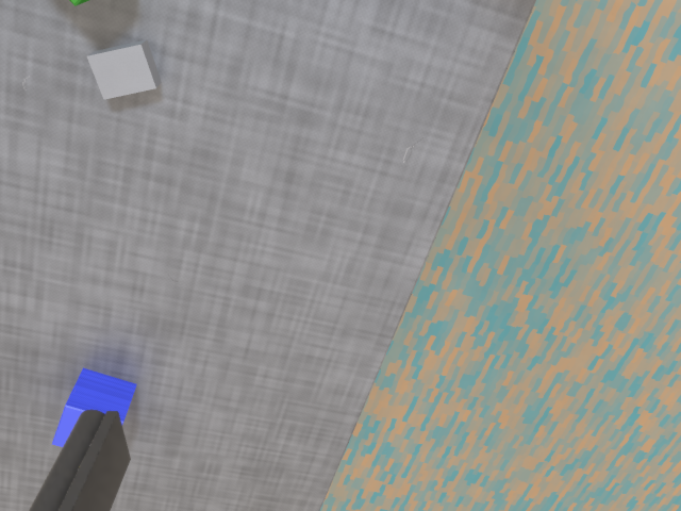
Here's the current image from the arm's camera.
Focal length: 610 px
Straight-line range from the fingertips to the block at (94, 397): 0.369 m.
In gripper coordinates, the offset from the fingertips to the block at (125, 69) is 0.133 m left, 0.010 m up and 0.252 m forward.
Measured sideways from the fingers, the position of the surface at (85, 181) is 0.173 m left.
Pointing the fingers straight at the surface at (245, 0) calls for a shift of 0.068 m left and 0.043 m up.
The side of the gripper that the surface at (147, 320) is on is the left.
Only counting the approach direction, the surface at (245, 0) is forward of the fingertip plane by 0.270 m.
